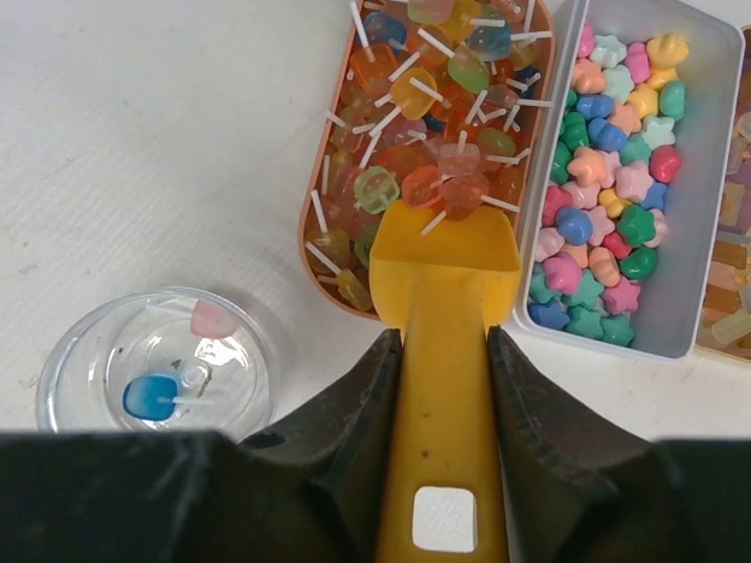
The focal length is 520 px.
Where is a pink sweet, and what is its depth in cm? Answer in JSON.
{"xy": [638, 64], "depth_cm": 30.8}
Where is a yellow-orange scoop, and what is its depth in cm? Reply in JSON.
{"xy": [443, 273], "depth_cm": 16.6}
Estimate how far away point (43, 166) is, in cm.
24.2
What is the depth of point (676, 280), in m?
0.28
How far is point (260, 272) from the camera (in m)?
0.27
